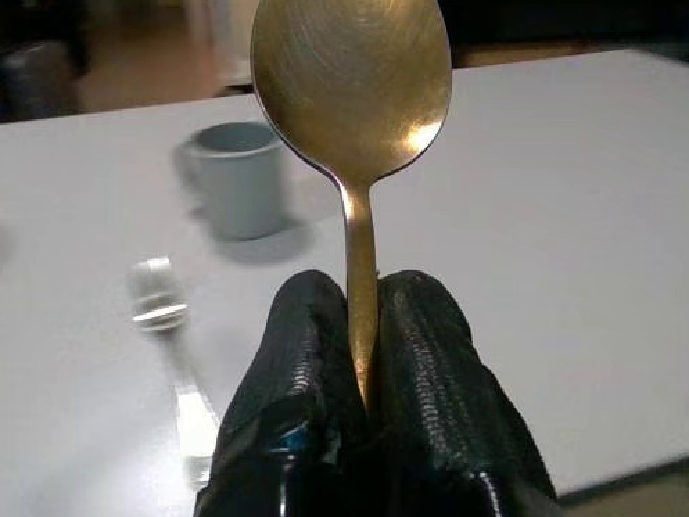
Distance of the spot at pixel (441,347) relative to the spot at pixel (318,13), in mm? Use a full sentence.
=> The segment joining the spot at pixel (318,13) and the spot at pixel (441,347) has a length of 81 mm.
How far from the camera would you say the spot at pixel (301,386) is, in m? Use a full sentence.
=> Looking through the camera, the spot at pixel (301,386) is about 0.065 m away.
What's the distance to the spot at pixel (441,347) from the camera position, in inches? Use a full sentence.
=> In camera coordinates, the spot at pixel (441,347) has a depth of 2.9 in.
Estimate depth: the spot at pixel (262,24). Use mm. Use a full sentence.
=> Looking through the camera, the spot at pixel (262,24) is about 118 mm away.
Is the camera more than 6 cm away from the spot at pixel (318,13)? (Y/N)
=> Y
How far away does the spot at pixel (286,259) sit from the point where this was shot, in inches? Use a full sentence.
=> The depth of the spot at pixel (286,259) is 17.0 in.
